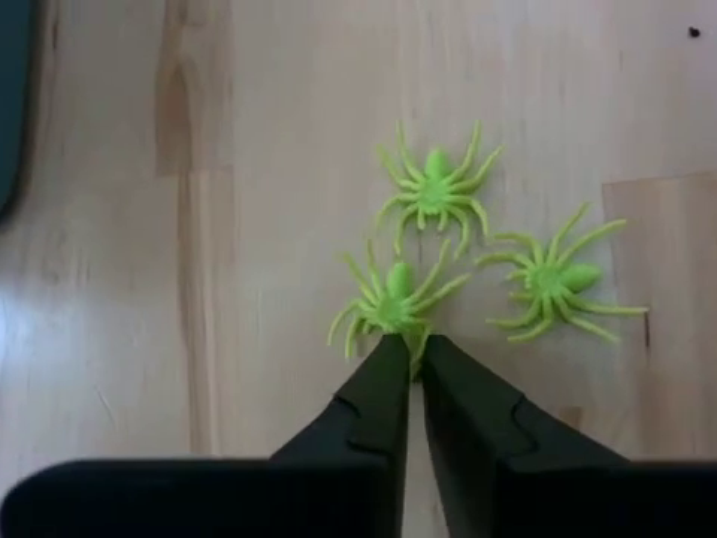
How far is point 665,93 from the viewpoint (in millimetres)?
101

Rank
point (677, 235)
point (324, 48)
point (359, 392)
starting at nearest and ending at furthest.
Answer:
point (359, 392) → point (677, 235) → point (324, 48)

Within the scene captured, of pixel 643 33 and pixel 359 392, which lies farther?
pixel 643 33

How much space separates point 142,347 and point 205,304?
2.0cm

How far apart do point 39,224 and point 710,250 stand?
0.532 feet

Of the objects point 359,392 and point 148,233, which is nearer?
point 359,392

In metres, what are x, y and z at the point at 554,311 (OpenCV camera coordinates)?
(0.041, 0.009, 0.100)

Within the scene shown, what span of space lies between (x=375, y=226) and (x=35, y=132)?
101 mm

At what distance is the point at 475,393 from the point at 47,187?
0.125m

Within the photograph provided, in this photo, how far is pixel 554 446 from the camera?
6.0cm

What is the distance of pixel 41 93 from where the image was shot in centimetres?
13.7

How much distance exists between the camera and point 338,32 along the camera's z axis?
119mm

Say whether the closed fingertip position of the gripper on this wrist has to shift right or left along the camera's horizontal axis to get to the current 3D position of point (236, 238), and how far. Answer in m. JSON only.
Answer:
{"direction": "left", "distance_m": 0.043}

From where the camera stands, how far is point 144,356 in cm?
12.1

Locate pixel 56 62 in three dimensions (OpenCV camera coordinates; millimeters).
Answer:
(-85, -58, 138)

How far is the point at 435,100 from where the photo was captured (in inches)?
4.40

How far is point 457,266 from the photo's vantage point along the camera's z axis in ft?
0.348

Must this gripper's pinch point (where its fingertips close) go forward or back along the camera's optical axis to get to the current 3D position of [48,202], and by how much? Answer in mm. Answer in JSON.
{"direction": "forward", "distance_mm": 24}

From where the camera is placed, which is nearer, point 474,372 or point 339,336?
point 474,372

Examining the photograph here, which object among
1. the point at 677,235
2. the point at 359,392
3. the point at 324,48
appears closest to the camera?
the point at 359,392

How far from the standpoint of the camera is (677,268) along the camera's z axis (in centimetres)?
9.6

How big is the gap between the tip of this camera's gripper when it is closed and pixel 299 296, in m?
0.030

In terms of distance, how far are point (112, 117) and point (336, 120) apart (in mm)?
63

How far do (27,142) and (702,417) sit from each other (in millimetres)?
178

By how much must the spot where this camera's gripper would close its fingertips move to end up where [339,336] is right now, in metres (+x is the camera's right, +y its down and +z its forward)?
(-0.017, -0.005, 0.001)

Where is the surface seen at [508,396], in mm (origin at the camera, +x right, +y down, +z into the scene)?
(23, 20, 74)

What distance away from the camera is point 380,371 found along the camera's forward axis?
0.085 metres
